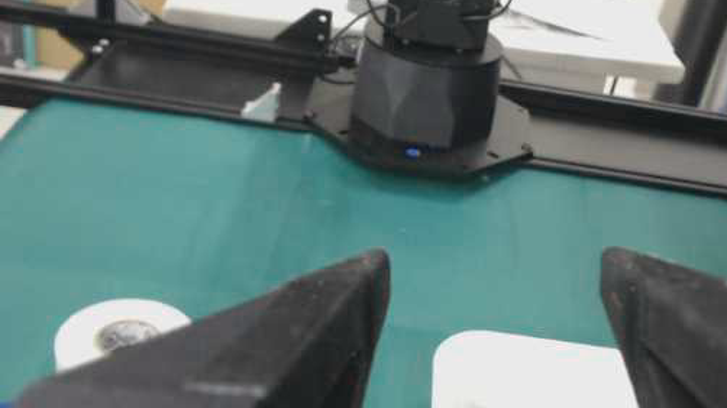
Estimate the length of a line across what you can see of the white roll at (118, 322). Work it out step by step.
Real span: about 6.8 cm
Opposite edges: (54, 346), (166, 305)
Span in pixels = sqrt((166 - 54)^2 + (346 - 305)^2) = 119 px
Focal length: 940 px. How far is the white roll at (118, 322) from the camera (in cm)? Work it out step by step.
Depth = focal length * real span / span in pixels = 940 * 6.8 / 119 = 53.7 cm
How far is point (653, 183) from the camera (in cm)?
87.4
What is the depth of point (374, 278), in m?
0.140
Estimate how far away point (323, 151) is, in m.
0.818
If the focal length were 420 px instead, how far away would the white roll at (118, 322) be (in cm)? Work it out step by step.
Depth = focal length * real span / span in pixels = 420 * 6.8 / 119 = 24.0 cm
